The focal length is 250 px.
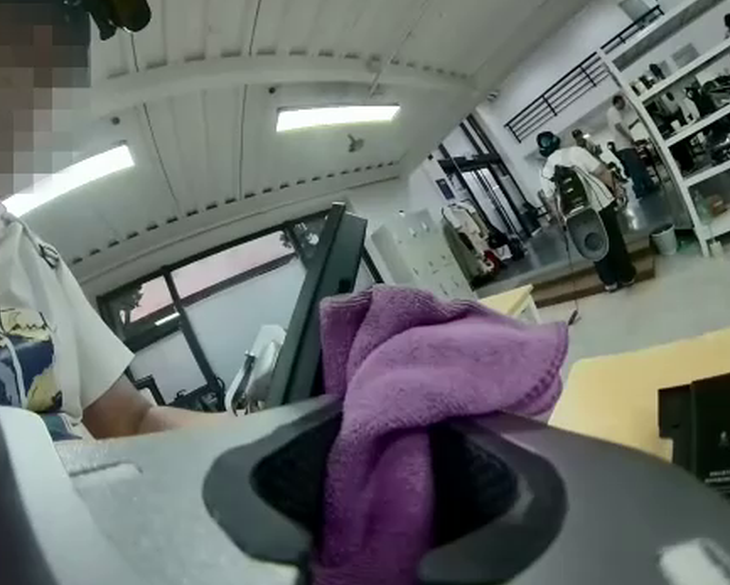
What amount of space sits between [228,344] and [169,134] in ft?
7.39

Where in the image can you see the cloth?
(420, 366)

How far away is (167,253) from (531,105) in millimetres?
9097

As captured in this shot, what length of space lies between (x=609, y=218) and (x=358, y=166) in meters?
3.17

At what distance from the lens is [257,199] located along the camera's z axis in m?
2.96

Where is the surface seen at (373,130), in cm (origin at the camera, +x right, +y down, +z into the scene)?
(7.8, -198.1, 278.3)

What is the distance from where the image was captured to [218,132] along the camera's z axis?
1.72 meters

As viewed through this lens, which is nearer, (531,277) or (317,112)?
(317,112)

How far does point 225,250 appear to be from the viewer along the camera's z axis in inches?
120.67

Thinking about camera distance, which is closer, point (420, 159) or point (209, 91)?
point (209, 91)

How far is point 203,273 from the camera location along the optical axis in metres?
2.91

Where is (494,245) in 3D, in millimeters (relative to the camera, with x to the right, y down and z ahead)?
(2510, -903, 4512)

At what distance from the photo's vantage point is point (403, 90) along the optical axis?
2230 millimetres

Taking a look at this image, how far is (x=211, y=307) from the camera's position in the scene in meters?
2.87

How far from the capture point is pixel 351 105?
1724 millimetres

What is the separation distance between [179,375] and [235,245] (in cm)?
170.9

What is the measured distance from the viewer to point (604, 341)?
4.536 feet

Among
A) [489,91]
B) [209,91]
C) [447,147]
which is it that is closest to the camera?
[209,91]
